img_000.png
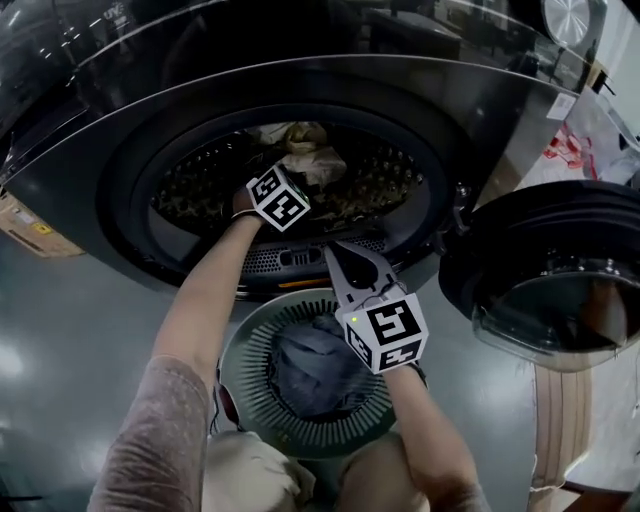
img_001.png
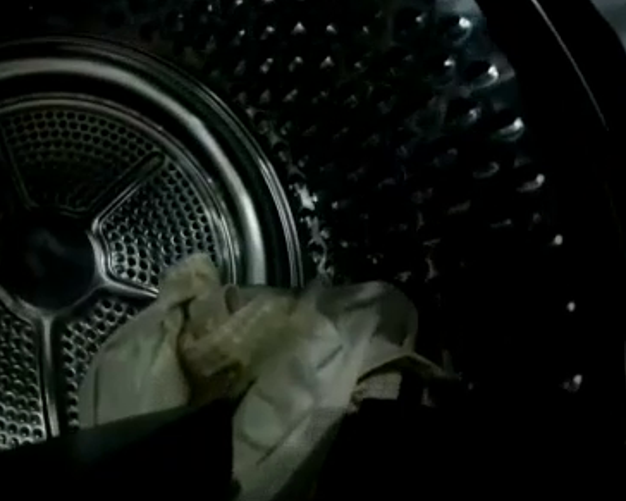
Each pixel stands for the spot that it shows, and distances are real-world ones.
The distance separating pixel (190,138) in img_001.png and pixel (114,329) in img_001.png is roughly 10 inches.
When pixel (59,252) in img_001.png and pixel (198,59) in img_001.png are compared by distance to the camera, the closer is pixel (59,252) in img_001.png.
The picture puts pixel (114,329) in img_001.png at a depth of 8 inches.
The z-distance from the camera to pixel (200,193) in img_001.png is 13 inches.
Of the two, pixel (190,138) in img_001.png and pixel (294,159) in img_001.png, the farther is pixel (294,159) in img_001.png.
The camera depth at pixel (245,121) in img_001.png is 13 inches.
